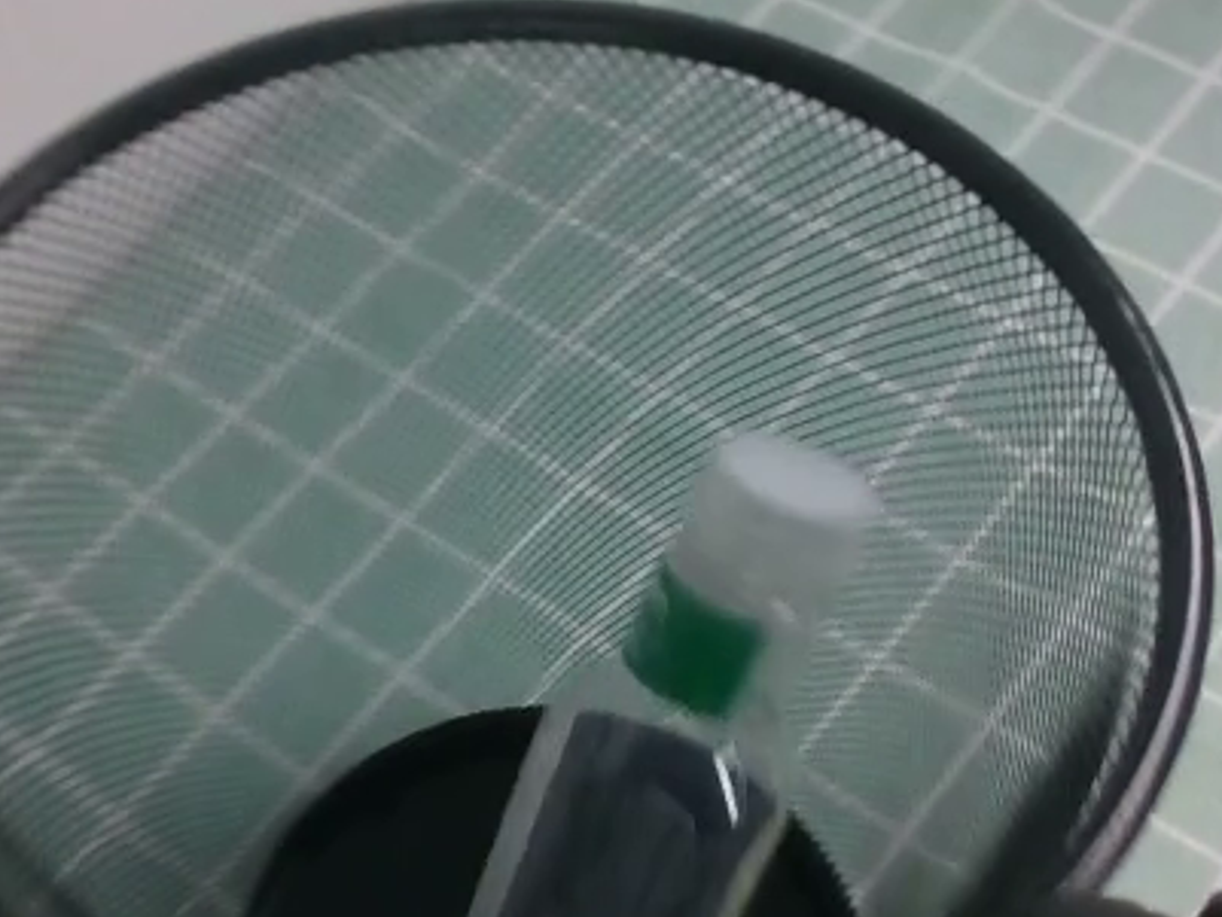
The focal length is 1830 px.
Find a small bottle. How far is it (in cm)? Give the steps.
Position in the image: (641, 830)
Edges: (530, 752), (776, 844)
Apparent size = √((776 - 530)² + (844 - 752)²) = 263 px
True size ≈ 6.1 cm
Depth = focal length × true size / apparent size = 1830 × 6.1 / 263 = 42.4 cm
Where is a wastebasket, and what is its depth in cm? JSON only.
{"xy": [281, 428], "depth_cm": 66.7}
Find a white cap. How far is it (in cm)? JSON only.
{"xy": [778, 519], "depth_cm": 38.2}
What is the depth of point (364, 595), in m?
0.626
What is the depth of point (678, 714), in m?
0.415
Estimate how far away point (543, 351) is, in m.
0.669
